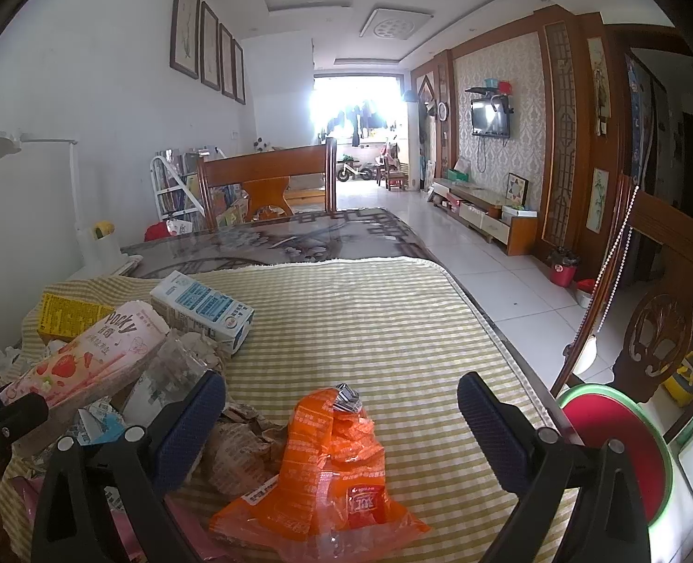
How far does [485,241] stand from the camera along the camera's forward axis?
265.4 cm

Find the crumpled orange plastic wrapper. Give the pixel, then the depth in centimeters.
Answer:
(332, 475), 12.1 centimeters

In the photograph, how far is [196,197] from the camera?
109.4 cm

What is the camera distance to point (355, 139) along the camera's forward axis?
4.89 metres

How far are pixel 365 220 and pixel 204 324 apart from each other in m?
0.50

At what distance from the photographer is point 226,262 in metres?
0.51

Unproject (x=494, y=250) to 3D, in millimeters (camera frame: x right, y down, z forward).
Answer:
(1407, -308, 2464)

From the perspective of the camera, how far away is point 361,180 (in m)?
5.28

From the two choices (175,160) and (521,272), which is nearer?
(175,160)

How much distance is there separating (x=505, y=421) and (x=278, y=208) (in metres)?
0.83

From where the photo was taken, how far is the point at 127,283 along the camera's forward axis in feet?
1.44

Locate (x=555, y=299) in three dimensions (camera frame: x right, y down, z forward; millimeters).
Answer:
(1522, 112, 1680)

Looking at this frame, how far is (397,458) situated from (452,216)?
3.60 metres

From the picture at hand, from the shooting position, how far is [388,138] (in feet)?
16.18

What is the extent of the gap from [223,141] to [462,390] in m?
2.60

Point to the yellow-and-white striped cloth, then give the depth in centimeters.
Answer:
(364, 317), 33.2 centimeters

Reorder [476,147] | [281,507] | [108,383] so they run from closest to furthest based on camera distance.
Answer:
[281,507]
[108,383]
[476,147]

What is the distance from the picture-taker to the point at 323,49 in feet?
10.51

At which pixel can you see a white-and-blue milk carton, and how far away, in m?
[206,308], 0.278 m

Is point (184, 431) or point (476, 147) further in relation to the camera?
point (476, 147)
